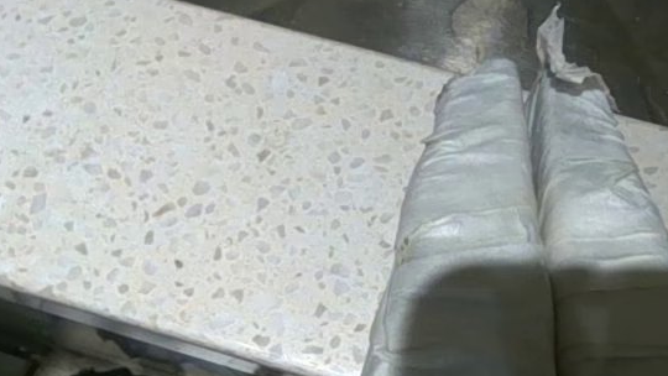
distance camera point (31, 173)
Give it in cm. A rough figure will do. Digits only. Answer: 23
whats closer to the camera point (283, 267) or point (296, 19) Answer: point (283, 267)
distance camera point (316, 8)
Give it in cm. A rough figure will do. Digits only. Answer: 53
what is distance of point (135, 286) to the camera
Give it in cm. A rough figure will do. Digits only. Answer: 22
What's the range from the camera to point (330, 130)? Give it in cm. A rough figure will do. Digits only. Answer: 23
